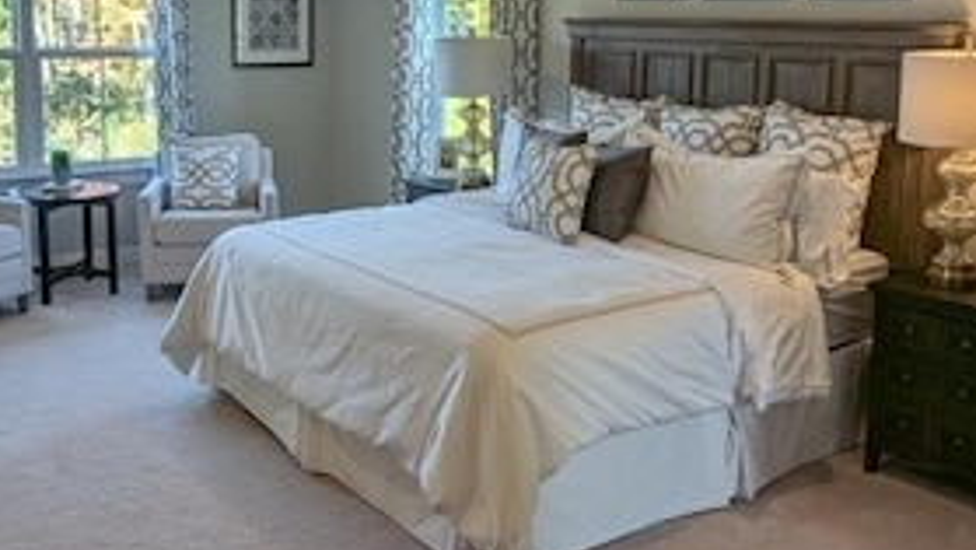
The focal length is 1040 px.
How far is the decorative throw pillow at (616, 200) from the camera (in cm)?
409.8
